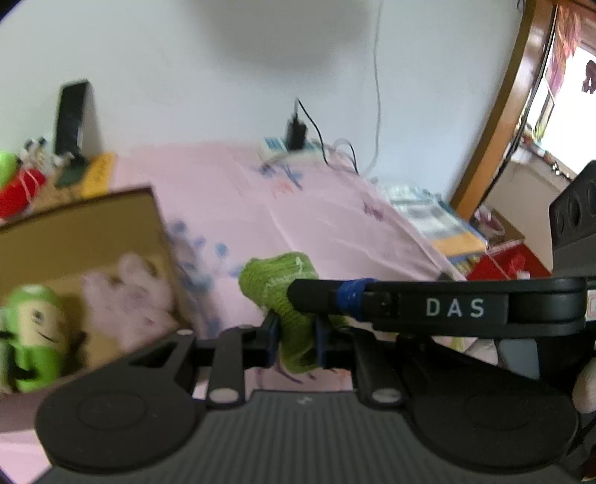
From the camera, the surface at x=92, y=126 is more distant than the surface at x=170, y=305 by 19 centimeters.
Out of the surface at x=522, y=180 and the surface at x=295, y=88, closest to the camera is the surface at x=295, y=88.
The surface at x=493, y=57 appears at a camera distance of 81 centimeters.
